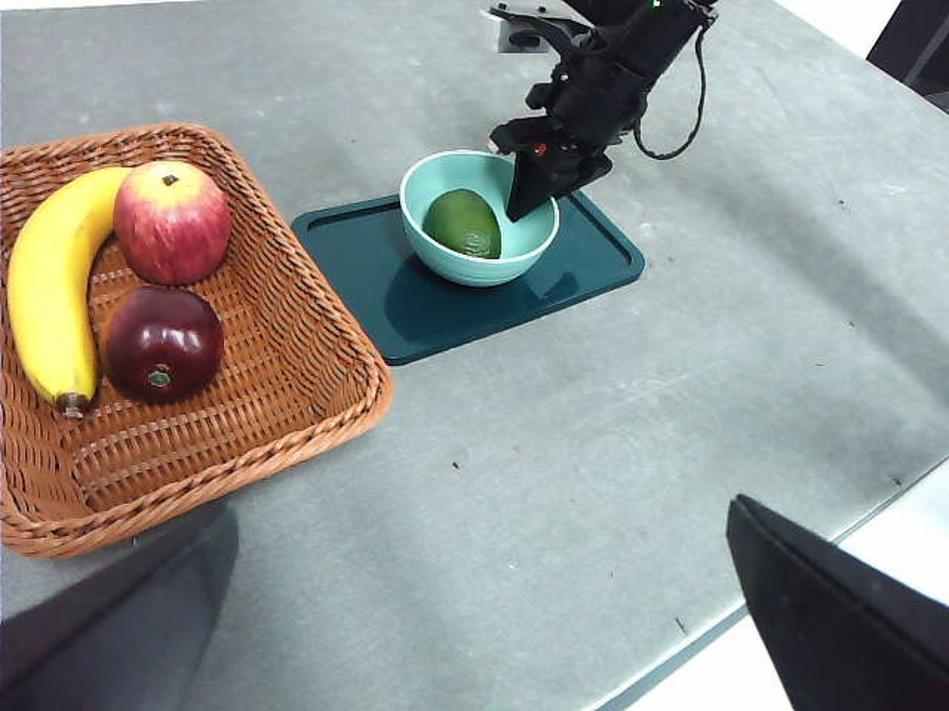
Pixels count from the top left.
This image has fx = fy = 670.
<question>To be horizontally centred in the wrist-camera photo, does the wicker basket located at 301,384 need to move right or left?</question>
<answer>Right.</answer>
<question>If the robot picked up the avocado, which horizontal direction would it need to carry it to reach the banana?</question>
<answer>Left.</answer>
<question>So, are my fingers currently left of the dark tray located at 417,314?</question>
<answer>No.</answer>
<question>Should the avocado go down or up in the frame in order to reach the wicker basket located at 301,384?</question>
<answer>Down.</answer>
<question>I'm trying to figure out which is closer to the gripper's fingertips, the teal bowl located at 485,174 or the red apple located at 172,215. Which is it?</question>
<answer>The red apple.</answer>
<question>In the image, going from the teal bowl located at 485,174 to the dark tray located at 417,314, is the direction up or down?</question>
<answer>Down.</answer>
